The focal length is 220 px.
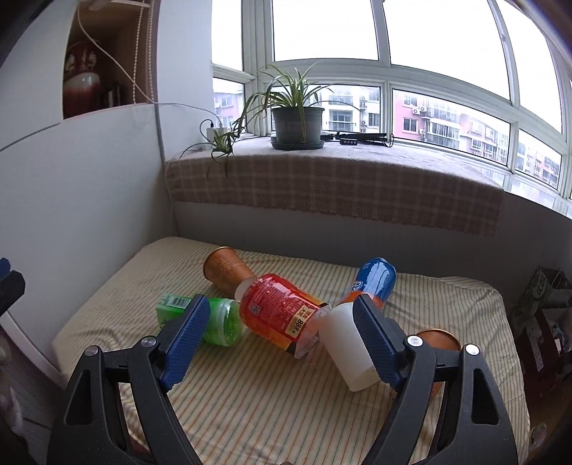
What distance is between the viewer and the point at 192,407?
18.7 cm

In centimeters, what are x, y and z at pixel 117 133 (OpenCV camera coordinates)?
(-42.5, -27.0, 40.4)

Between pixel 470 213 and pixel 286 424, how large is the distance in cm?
52.8

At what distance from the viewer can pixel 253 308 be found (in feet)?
0.823

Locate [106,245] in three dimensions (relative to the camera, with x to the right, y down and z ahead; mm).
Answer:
(-454, 18, 437)

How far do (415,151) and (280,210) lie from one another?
0.533 metres

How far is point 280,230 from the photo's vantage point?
550 millimetres

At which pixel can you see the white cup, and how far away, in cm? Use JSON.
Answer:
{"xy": [345, 349], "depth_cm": 20.3}

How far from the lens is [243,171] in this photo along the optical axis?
20.14 inches

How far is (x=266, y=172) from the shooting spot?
19.44 inches

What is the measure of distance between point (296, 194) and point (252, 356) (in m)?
0.354

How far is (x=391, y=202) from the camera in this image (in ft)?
1.402

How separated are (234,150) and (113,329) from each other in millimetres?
514

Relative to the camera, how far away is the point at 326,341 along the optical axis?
234mm

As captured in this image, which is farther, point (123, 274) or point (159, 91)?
point (159, 91)

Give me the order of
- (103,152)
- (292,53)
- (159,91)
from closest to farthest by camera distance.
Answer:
(103,152) < (159,91) < (292,53)

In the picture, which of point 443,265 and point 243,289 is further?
point 443,265

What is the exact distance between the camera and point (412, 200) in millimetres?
407
